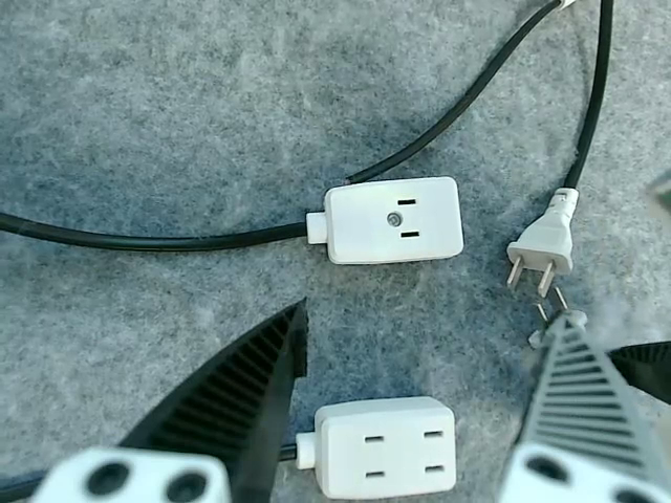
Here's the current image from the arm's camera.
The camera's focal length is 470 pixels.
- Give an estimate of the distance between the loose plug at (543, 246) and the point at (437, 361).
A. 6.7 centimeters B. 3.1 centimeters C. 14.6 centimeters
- A
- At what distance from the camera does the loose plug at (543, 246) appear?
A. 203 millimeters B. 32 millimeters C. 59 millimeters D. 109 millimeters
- A
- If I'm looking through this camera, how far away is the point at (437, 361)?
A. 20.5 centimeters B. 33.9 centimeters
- A
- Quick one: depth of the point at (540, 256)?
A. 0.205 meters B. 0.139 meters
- A
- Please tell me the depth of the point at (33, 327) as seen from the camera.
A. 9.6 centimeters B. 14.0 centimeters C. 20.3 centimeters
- C
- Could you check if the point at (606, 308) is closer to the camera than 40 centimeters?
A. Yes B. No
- A
